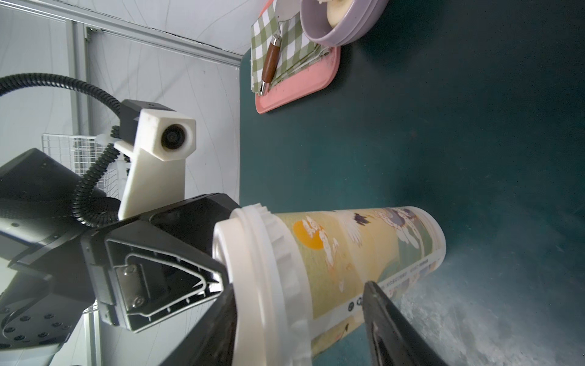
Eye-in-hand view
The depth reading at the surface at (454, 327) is 175 mm.
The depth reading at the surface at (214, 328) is 73 mm.
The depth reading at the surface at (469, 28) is 170 mm.
